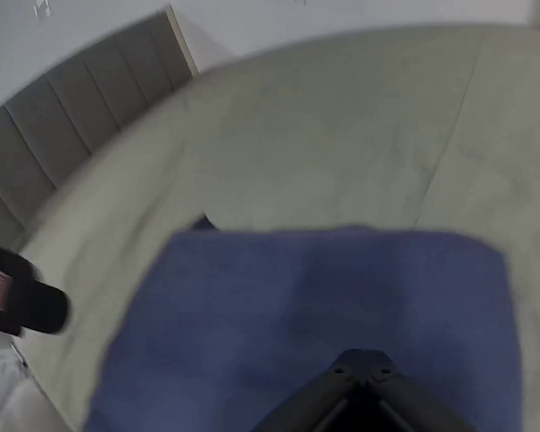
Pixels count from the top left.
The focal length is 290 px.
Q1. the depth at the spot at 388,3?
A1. Roughly 790 millimeters

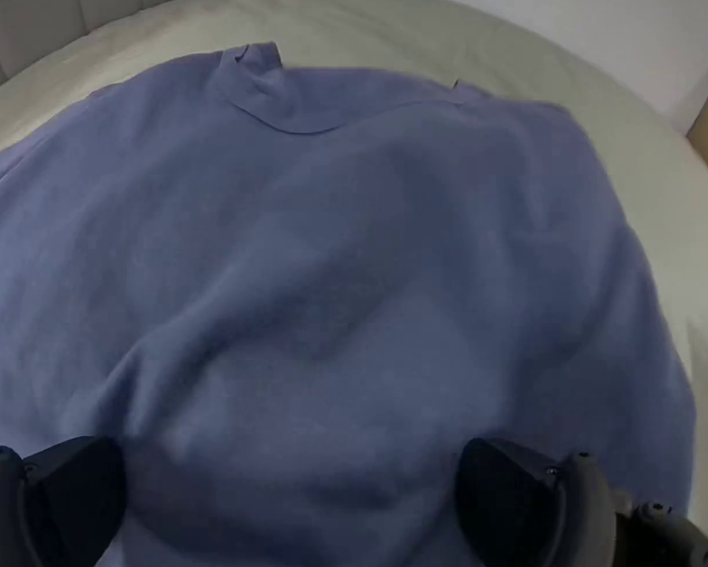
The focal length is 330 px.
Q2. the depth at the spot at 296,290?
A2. Roughly 101 millimeters

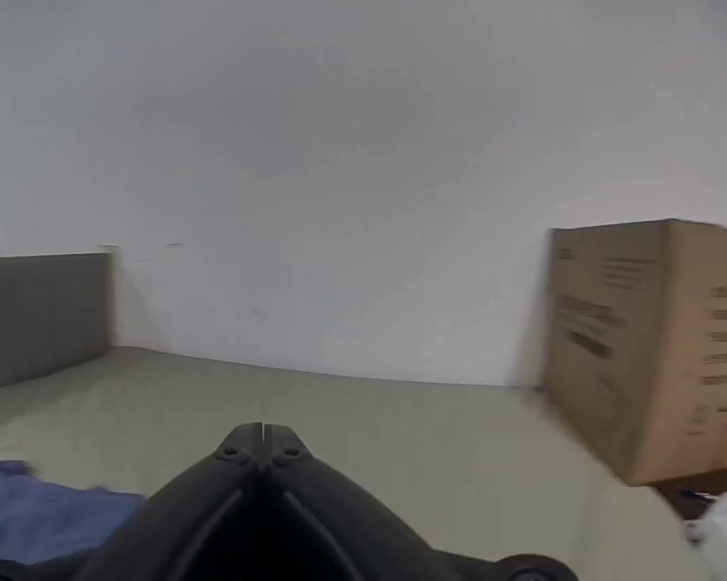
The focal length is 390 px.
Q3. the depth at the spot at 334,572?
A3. Roughly 62 millimeters

